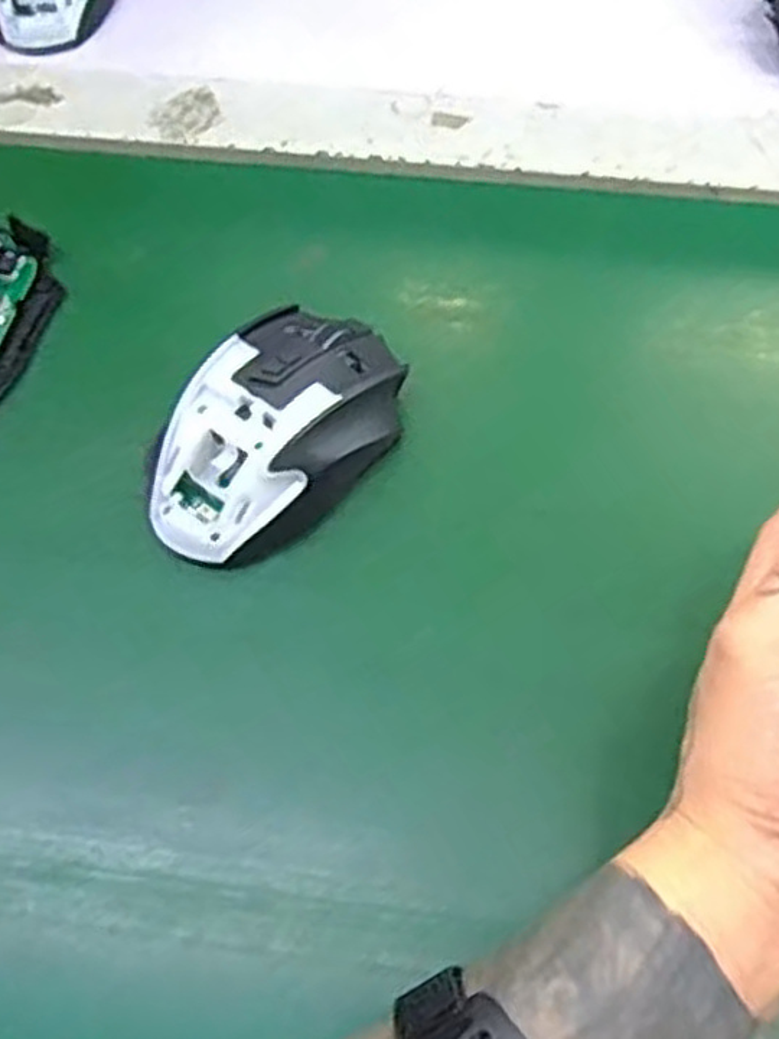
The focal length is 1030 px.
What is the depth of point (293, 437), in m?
0.378
